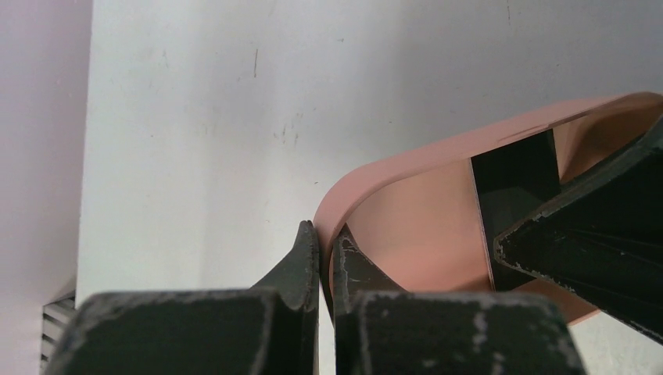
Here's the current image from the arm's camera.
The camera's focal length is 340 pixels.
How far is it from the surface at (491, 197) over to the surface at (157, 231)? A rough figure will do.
34 cm.
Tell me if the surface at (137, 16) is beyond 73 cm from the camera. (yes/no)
No.
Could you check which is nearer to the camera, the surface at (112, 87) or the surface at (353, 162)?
The surface at (353, 162).
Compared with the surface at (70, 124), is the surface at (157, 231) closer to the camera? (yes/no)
Yes.
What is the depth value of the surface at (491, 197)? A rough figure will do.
18 cm.
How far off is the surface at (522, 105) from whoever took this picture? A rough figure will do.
22 cm.
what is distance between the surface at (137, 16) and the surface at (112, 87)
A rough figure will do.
8 cm.
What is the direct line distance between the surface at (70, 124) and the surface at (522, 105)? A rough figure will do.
52 cm.
